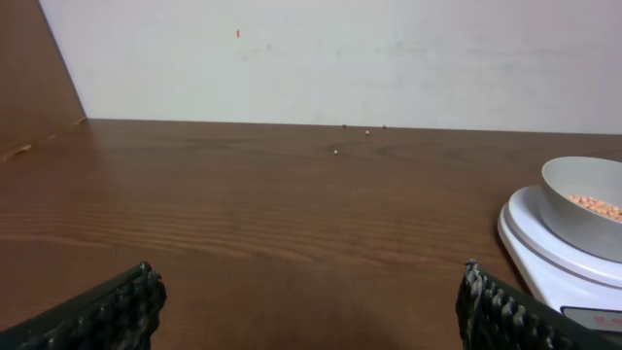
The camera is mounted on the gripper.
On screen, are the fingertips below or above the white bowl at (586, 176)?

The fingertips appear below the white bowl at (586, 176) in the picture.

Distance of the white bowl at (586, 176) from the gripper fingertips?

It measures 0.370 m.

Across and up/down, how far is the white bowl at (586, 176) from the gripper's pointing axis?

It's 0.286 m to the right and 0.073 m down.

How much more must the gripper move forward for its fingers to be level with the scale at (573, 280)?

Something like 0.128 m.

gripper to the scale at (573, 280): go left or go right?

My answer: right.

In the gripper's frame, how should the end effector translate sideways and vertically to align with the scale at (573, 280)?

The in-plane displacement from the gripper axis to the scale at (573, 280) amounts to 0.221 m to the right and 0.124 m down.

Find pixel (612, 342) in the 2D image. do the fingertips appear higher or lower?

The fingertips are higher in the 2D image.

